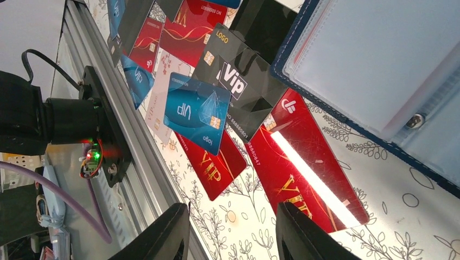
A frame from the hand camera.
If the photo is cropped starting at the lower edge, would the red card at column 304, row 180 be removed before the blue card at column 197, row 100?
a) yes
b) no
a
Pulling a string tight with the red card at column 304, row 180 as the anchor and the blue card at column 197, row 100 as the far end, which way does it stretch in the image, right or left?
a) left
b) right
a
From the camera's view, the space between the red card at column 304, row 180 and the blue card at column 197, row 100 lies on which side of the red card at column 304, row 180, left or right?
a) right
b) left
b
